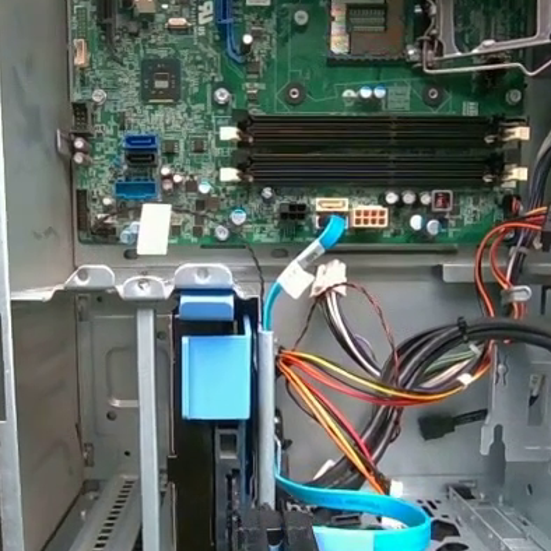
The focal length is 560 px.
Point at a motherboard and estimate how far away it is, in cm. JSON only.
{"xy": [267, 109], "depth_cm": 29.5}
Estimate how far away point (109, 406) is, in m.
0.33
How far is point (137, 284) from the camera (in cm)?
16.6
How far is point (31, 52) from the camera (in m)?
0.24
